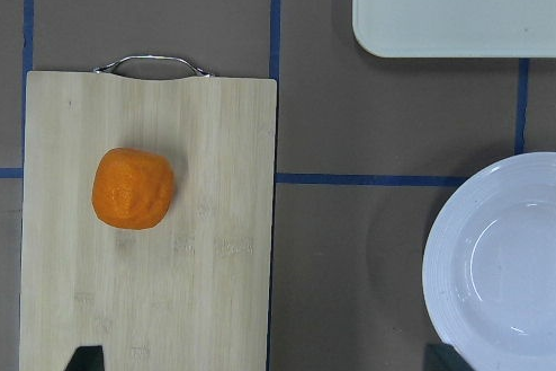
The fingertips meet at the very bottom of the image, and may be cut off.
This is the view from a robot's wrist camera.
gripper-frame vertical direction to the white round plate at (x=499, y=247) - Down
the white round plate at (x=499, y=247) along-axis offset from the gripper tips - 34.8 cm
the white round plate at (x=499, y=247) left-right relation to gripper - Right
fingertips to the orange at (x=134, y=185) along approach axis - 28.5 cm
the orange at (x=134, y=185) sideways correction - 8.3 cm left
